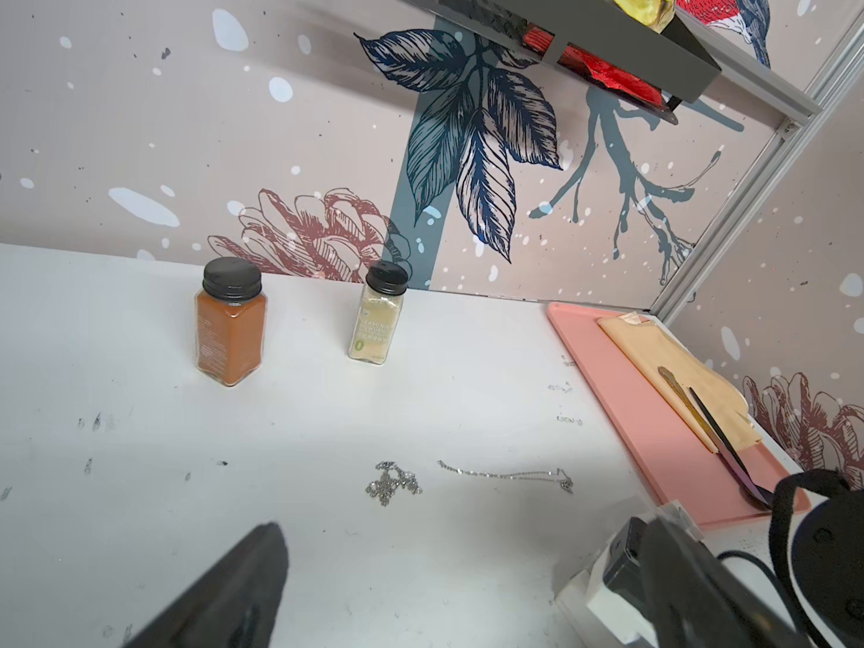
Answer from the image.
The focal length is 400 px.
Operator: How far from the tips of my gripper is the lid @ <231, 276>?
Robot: 30.9 centimetres
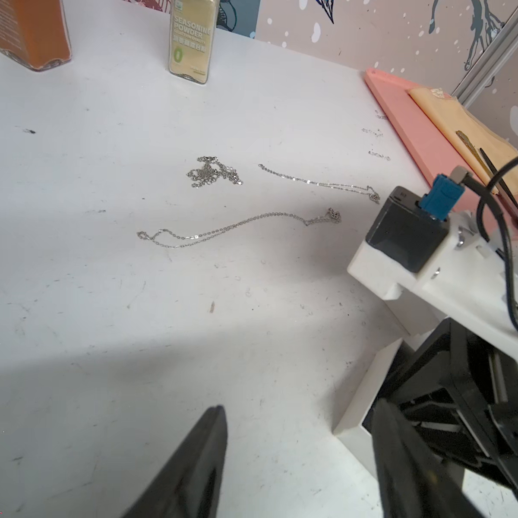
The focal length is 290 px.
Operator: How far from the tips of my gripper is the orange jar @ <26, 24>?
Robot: 34.0 centimetres
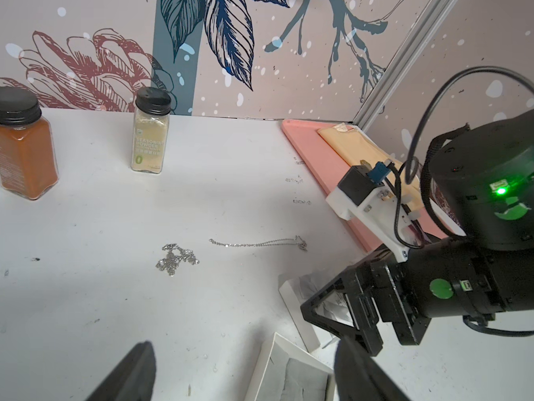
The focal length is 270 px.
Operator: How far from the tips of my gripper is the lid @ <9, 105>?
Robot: 29.6 centimetres
